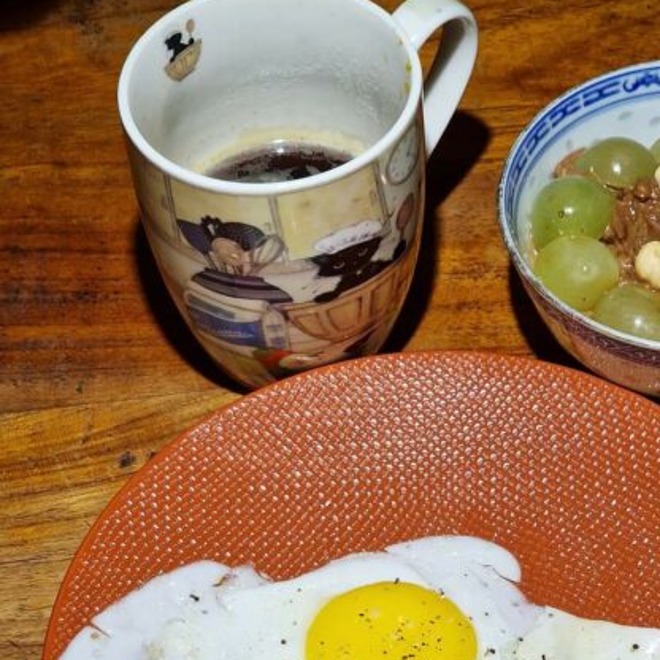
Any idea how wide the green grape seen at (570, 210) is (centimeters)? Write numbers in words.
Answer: two centimetres
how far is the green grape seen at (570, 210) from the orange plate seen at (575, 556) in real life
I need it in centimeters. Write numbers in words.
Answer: eleven centimetres
